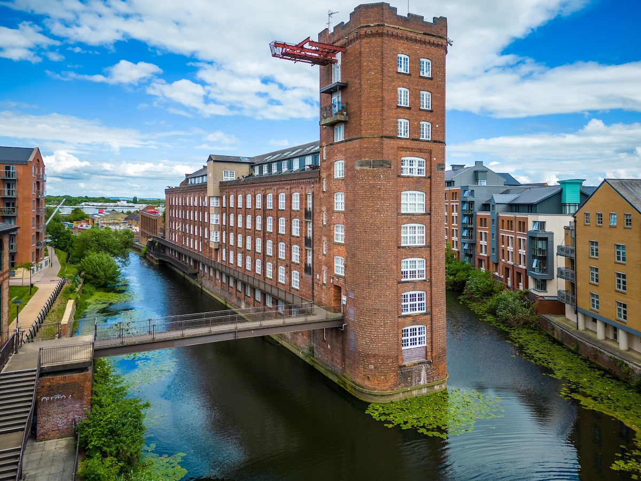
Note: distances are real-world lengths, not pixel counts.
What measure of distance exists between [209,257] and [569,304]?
40.2 metres

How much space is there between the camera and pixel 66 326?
1014 inches

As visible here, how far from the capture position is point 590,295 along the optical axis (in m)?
32.0

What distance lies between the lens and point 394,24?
23.9 m

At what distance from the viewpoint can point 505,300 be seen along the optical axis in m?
40.8

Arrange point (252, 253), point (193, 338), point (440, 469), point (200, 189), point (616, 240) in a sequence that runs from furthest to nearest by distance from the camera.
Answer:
point (200, 189) > point (252, 253) > point (616, 240) > point (193, 338) > point (440, 469)

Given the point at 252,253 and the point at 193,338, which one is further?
the point at 252,253

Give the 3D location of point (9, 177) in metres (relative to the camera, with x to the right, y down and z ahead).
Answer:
(-36.19, -7.30, 49.16)

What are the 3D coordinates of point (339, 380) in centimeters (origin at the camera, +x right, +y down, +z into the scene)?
(119, 879, 2659)

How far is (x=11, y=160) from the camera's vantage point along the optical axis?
164 ft

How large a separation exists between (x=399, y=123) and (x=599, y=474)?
19.2 meters

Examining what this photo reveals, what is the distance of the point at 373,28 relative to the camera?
23.5 metres

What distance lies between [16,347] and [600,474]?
88.1ft

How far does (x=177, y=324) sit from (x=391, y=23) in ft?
94.9

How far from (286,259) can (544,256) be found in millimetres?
25408

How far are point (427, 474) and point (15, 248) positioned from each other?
167ft

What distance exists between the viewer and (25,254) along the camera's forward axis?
49.7m

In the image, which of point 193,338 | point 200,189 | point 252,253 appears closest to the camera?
point 193,338

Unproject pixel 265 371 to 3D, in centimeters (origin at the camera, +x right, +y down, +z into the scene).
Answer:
(-383, 914, 2958)

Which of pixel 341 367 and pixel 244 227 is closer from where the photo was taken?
pixel 341 367

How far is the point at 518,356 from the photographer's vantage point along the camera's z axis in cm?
3130

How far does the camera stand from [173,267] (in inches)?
2948

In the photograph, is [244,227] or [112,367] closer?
[112,367]
